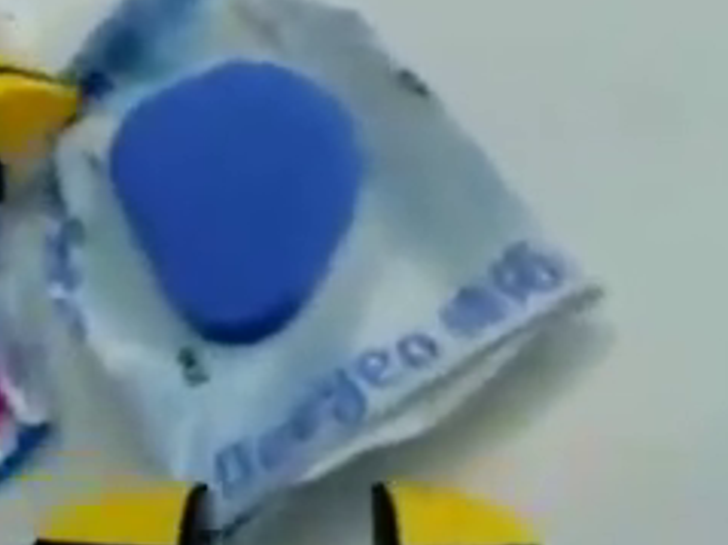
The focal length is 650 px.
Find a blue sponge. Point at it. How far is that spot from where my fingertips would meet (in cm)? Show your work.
Where the fingertips would meet: at (331, 464), depth ≈ 12.8 cm
Blue sponge: at (236, 165), depth ≈ 19.3 cm
Ahead = object depth - fingertip depth = 19.3 - 12.8 = 6.5 cm
Right of the fingertips ≈ -2.4 cm
Down from the fingertips ≈ -6.6 cm
Total distance = sqrt(ahead^2 + right^2 + down^2) = sqrt(6.5^2 + (-2.4)^2 + (-6.6)^2) = 9.6 cm
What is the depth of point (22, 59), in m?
0.336
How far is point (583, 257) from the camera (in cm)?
14.5
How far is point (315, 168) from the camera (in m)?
0.180
